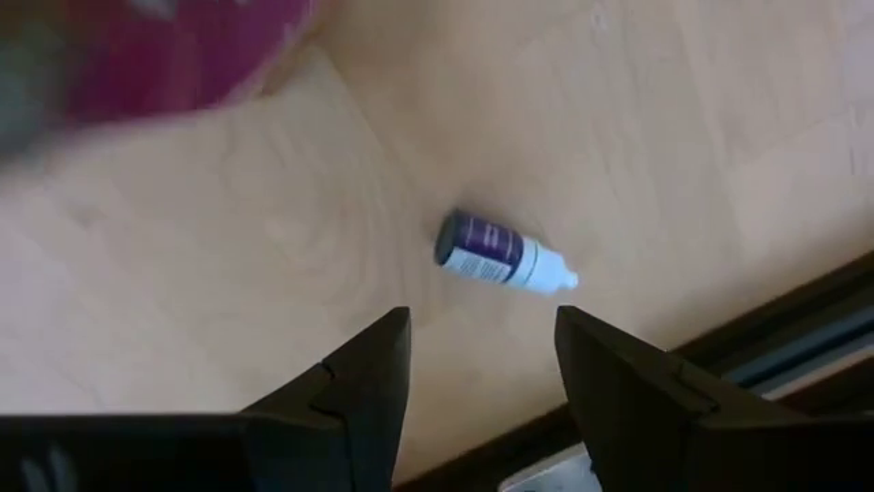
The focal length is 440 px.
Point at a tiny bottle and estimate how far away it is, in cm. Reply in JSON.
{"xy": [484, 252], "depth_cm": 14.1}
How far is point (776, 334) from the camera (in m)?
0.172
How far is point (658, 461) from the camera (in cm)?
6.5
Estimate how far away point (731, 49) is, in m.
0.137
